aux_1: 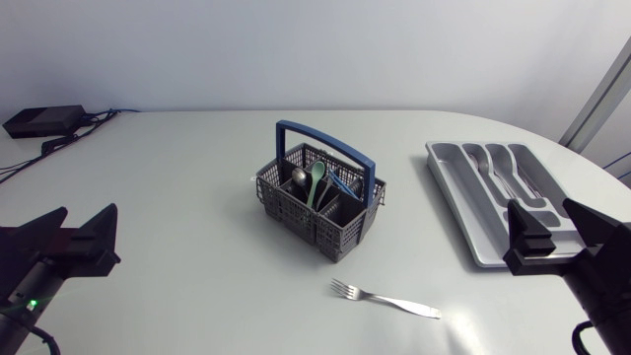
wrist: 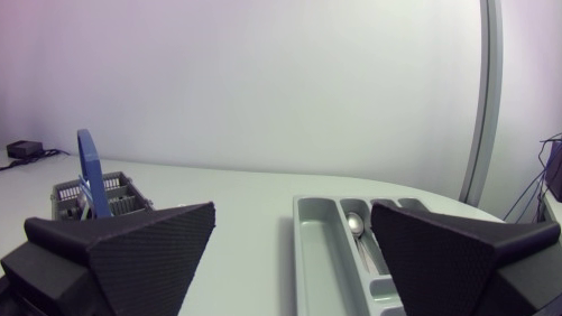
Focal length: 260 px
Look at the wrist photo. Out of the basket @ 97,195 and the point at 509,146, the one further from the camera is the point at 509,146.
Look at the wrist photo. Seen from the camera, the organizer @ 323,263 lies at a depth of 0.39 m.
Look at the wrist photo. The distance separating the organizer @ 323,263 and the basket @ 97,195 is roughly 0.34 m.
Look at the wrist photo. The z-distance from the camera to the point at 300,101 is 0.77 m.
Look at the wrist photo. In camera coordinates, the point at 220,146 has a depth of 0.81 m.
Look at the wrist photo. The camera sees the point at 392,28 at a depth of 0.69 m.
